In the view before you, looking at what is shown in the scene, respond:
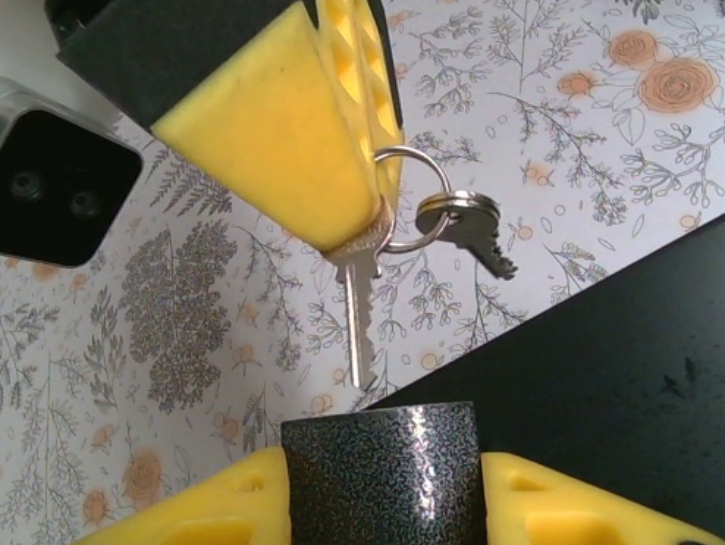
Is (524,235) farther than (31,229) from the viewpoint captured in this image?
Yes

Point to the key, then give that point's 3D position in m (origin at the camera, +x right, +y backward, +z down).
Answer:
(354,318), at (-0.001, -0.106, 0.008)

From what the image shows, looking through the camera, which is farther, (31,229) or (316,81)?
(31,229)

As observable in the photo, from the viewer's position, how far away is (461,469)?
8.5 cm

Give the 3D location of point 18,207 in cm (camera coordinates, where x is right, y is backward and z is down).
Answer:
(-9.1, -15.2, -1.7)

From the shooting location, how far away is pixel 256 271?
393 mm

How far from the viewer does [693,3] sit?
337 mm

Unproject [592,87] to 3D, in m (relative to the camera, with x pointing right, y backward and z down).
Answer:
(0.140, -0.342, -0.112)

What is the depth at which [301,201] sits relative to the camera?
10.4 centimetres

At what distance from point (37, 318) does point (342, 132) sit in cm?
46.5

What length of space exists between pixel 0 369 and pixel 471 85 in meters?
0.43

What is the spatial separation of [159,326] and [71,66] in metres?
0.32

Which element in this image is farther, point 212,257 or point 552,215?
point 212,257

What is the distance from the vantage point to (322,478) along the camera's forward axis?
0.282ft

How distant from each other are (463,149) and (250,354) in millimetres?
188

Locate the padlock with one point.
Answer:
(380, 486)

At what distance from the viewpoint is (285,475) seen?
82 mm

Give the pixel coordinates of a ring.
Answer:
[411, 200]

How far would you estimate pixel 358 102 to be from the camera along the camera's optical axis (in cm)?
10.8

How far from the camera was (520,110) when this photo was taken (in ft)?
1.17
